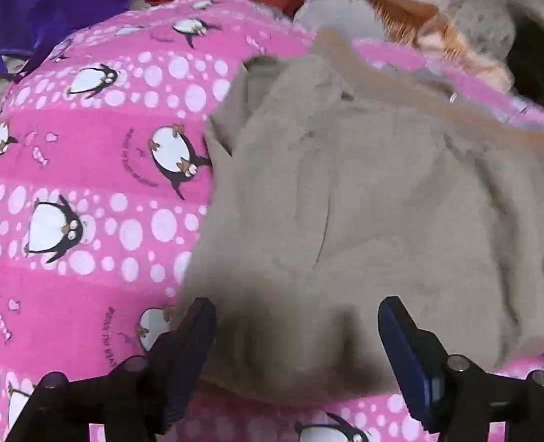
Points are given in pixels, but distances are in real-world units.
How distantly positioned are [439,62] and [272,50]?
1.192 feet

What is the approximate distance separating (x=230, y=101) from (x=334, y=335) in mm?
156

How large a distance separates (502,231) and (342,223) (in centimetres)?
13.6

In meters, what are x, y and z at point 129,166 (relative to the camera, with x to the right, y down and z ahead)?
(-0.108, -0.041, 0.213)

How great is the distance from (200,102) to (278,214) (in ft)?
0.387

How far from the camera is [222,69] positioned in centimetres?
23.8

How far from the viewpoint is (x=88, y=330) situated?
0.524ft

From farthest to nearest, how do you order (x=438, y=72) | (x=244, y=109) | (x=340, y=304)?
1. (x=438, y=72)
2. (x=244, y=109)
3. (x=340, y=304)

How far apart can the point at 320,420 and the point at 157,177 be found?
20.3 cm

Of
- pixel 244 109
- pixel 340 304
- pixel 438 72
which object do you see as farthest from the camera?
pixel 438 72

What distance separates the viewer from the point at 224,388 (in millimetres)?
168

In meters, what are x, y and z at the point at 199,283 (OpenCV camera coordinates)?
(-0.040, 0.034, 0.162)

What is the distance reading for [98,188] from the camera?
20.0 centimetres

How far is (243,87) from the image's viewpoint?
0.639ft

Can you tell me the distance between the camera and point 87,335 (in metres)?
0.158

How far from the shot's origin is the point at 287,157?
19.9cm

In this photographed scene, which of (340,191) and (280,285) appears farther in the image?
(340,191)

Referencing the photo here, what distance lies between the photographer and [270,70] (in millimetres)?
212

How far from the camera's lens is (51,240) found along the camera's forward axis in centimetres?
17.4

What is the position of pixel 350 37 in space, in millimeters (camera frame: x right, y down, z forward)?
(171, -417, 597)

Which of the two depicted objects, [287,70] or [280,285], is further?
[287,70]

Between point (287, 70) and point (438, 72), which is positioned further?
point (438, 72)

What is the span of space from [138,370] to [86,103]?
0.232 metres
